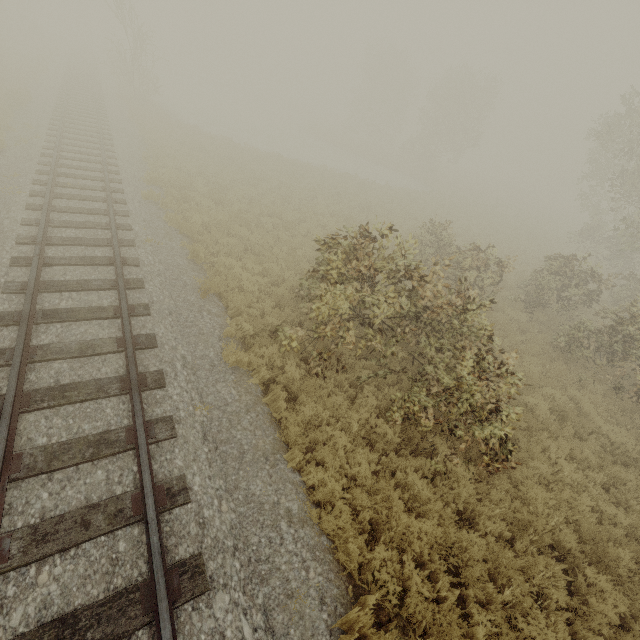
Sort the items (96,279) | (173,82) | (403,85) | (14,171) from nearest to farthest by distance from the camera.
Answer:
(96,279)
(14,171)
(403,85)
(173,82)

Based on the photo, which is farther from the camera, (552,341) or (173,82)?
(173,82)

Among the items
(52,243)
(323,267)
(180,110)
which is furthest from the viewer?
(180,110)

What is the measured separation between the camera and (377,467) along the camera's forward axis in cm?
579

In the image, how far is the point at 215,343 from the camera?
23.2 feet

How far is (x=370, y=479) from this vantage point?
5.51 metres

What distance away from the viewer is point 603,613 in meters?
5.17

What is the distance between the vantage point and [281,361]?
7.54 metres

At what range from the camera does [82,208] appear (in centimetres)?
970

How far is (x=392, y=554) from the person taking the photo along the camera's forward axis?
16.3 ft

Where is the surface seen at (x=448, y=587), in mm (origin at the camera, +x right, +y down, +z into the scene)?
(2013, 4189, 5012)

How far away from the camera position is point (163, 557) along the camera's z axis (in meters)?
3.77

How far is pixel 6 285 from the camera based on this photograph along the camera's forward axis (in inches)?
254

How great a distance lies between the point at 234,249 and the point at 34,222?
5.33 meters

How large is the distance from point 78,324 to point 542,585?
941cm

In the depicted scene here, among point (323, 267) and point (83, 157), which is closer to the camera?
point (323, 267)

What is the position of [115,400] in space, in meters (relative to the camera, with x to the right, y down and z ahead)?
(-3.34, 1.31, 5.22)

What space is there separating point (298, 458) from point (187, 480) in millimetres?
1739

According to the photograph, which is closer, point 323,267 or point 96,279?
point 323,267

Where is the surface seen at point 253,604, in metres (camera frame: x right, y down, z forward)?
(-0.78, 3.36, 3.78)
